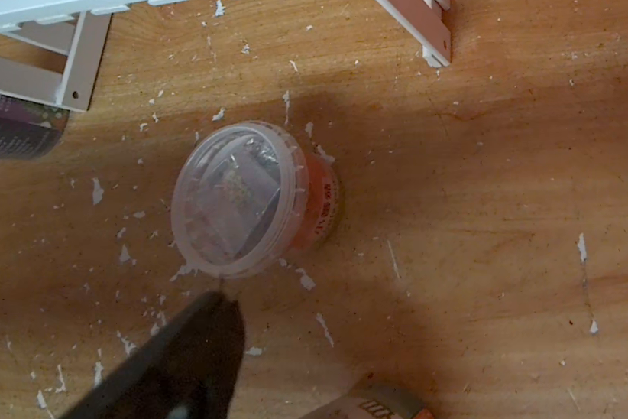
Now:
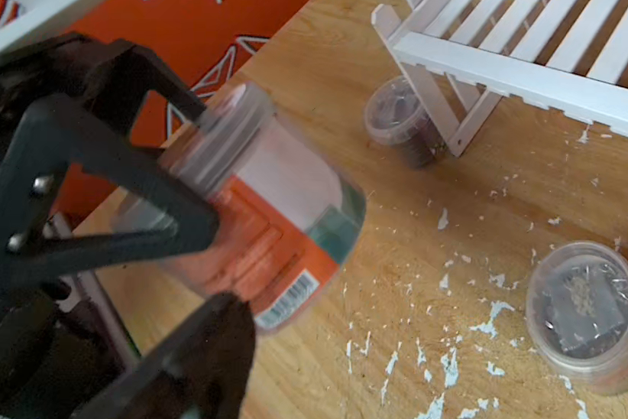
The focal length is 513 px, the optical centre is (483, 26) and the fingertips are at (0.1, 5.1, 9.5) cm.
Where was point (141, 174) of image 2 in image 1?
out of view
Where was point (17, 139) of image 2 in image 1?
out of view
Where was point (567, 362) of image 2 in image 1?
[236, 265]
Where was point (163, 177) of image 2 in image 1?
out of view
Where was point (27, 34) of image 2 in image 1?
out of view
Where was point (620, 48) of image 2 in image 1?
out of view
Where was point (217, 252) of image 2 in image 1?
out of view
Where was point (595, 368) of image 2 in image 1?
[265, 250]
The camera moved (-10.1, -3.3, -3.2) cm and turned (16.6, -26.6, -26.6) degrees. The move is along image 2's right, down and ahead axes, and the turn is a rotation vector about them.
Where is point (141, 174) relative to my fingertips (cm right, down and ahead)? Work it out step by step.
In image 1: out of view, so can't triangulate
Depth ≈ 20.7 cm
Right of the camera ≈ -13.8 cm
Down from the camera ≈ 5.6 cm
Offset = (right, down, depth) - fingertips = (-13.8, 5.6, 20.7) - (0.1, 5.1, 9.5) = (-13.9, 0.5, 11.2) cm
Is that point where the fingertips would close? no
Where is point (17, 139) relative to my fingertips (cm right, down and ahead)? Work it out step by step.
In image 1: out of view, so can't triangulate
Depth ≈ 18.7 cm
Right of the camera ≈ -17.0 cm
Down from the camera ≈ 3.9 cm
Offset = (right, down, depth) - fingertips = (-17.0, 3.9, 18.7) - (0.1, 5.1, 9.5) = (-17.1, -1.2, 9.2) cm
Is that point where the fingertips would close? no
